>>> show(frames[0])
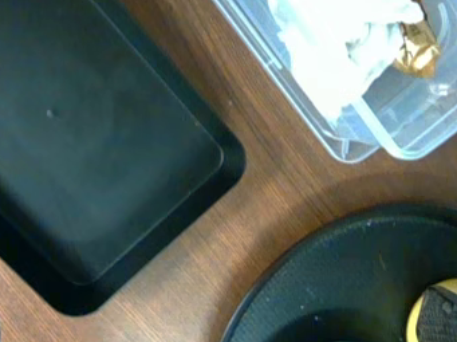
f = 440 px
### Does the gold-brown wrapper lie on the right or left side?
right

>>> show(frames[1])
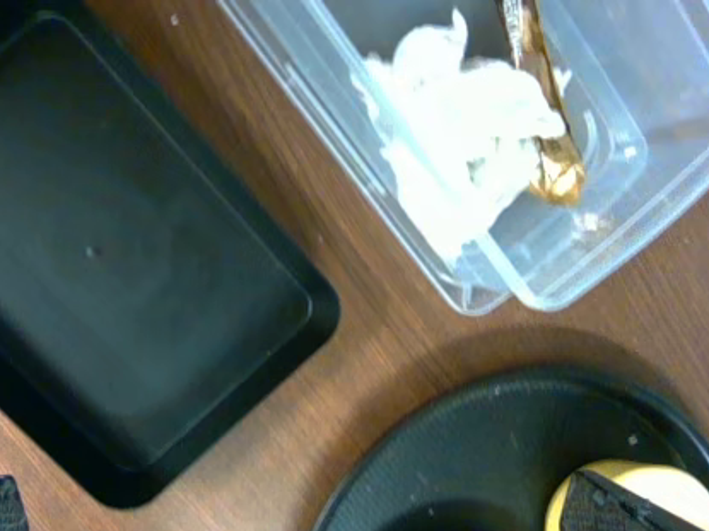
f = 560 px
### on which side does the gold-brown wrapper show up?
right

